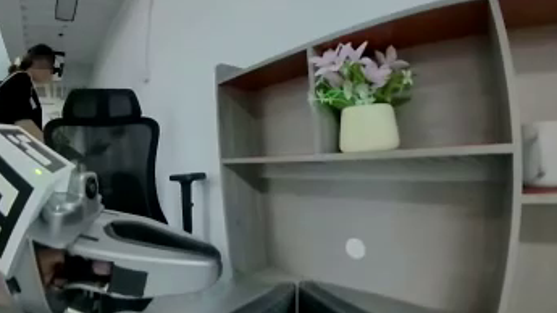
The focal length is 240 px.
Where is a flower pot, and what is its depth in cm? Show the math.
Location: (368, 126)
Endpoints: (341, 129), (396, 126)
Apparent size = √((396 − 341)² + (129 − 126)²) = 55 px
Actual size ≈ 9.0 cm
Distance from the camera = focal length × actual size ÷ apparent size = 240 × 9.0 ÷ 55 = 39.3 cm
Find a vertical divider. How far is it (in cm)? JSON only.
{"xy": [501, 42], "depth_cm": 24.1}
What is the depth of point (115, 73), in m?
1.999
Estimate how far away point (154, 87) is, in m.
1.280
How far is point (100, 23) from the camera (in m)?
2.326
